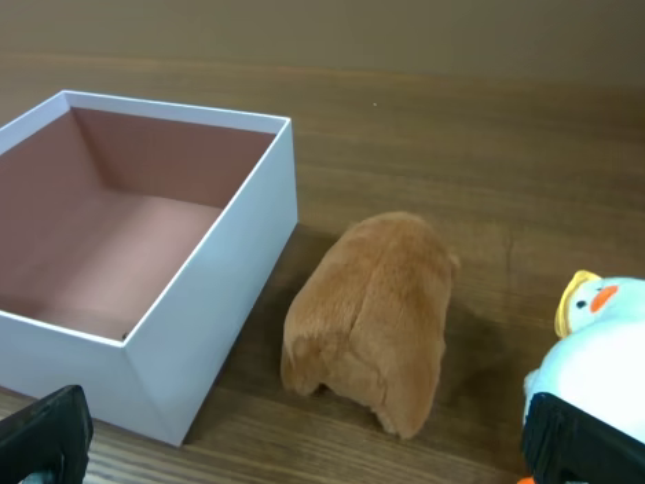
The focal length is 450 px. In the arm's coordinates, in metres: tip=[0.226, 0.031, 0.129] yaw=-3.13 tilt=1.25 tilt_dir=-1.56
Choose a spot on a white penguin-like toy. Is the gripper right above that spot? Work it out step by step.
White penguin-like toy: at (638, 366)
Spot straight below the gripper: below the image
Offset right in the image ~ 0.124 m
Offset up in the image ~ 0.048 m
Image right, in the arm's axes = (cos(yaw), sin(yaw)) = (cos(-3.13), sin(-3.13)) = (-1.000, -0.012)
Image up, in the arm's axes = (-sin(yaw), cos(yaw)) = (0.012, -1.000)
Move = offset right * image right + offset up * image up = 0.124 * (-1.000, -0.012) + 0.048 * (0.012, -1.000) = (-0.123, -0.049) m
New position = tip + move = (0.226, 0.031) + (-0.123, -0.049) = (0.103, -0.018) m
Distance to move = sqrt((-0.123)**2 + (-0.049)**2) = 0.132 m
Lined up (within 0.02 m)? 0.132 >= 0.02, so no
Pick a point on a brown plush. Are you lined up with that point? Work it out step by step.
Brown plush: at (363, 343)
Spot straight below the gripper: below the image
Offset right in the image ~ 0.021 m
Offset up in the image ~ 0.069 m
Image right, in the arm's axes = (cos(yaw), sin(yaw)) = (cos(-3.13), sin(-3.13)) = (-1.000, -0.012)
Image up, in the arm's axes = (-sin(yaw), cos(yaw)) = (0.012, -1.000)
Move = offset right * image right + offset up * image up = 0.021 * (-1.000, -0.012) + 0.069 * (0.012, -1.000) = (-0.020, -0.069) m
New position = tip + move = (0.226, 0.031) + (-0.020, -0.069) = (0.206, -0.038) m
Distance to move = sqrt((-0.020)**2 + (-0.069)**2) = 0.072 m
Lined up (within 0.02 m)? 0.072 >= 0.02, so no
